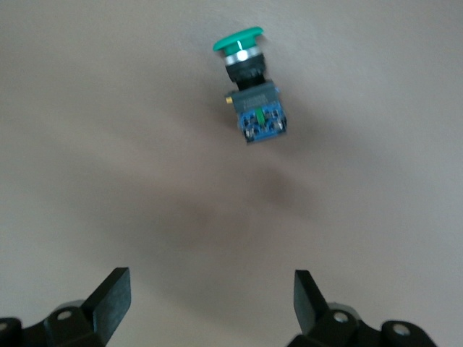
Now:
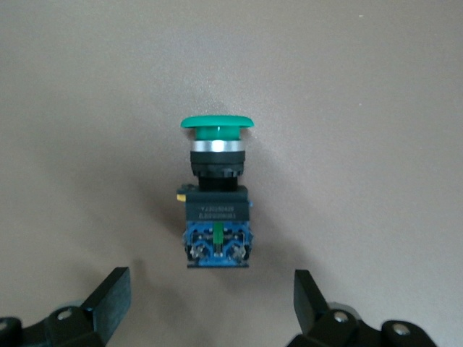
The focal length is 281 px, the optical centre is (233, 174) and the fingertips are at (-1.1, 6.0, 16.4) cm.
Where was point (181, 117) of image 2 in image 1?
[212, 44]
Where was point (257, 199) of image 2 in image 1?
[283, 86]
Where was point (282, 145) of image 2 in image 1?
[291, 37]
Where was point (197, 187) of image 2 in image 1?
[238, 90]
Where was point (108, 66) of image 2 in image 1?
[148, 20]
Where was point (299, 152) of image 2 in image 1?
[306, 38]
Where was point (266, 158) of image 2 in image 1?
[282, 53]
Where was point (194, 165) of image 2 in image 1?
[230, 75]
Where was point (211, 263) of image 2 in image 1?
[261, 136]
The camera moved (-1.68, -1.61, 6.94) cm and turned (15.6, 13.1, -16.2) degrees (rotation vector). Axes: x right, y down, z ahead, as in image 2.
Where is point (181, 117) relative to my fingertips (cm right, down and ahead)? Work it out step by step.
In image 1: (212, 44)
Lens distortion: small
Without the rotation = (212, 44) rotated by (-15.6, -13.1, 16.2) degrees = (176, 116)
Disparity in x = 176 − 181 = -5 px, too small to triangulate
Depth by eye ≈ 16.3 cm
Right of the camera = (x − centre x) × depth / focal length = (181 − 233) × 16.3 / 281 = -3.0 cm
Down from the camera = (y − centre y) × depth / focal length = (117 − 174) × 16.3 / 281 = -3.3 cm
From the fingertips = (right, down, depth) − fingertips = (-3.0, -3.3, 16.3) − (-1.1, 6.0, 16.4) = (-1.9, -9.3, -0.1) cm
Would the fingertips close on that exact spot? no
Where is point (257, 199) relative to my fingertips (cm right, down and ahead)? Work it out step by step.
In image 1: (283, 86)
Lens distortion: small
Without the rotation = (283, 86) rotated by (-15.6, -13.1, 16.2) degrees = (229, 173)
Disparity in x = 229 − 257 = -28 px
Pixels from centre = 229 − 233 = -4 px
Depth = (focal length × move right − pixels from centre × move ahead) / disparity = (281 × (-1.68) − (-4) × 6.94) / (-28) = (-472.08 − (-27.76)) / (-28) = -444.32 / (-28) = 15.9 cm
Right of the camera = (x − centre x) × depth / focal length = (257 − 233) × 15.9 / 281 = 1.4 cm
Down from the camera = (y − centre y) × depth / focal length = (199 − 174) × 15.9 / 281 = 1.4 cm
From the fingertips = (right, down, depth) − fingertips = (1.4, 1.4, 15.9) − (-1.1, 6.0, 16.4) = (2.5, -4.6, -0.5) cm
Would the fingertips close on that exact spot? no
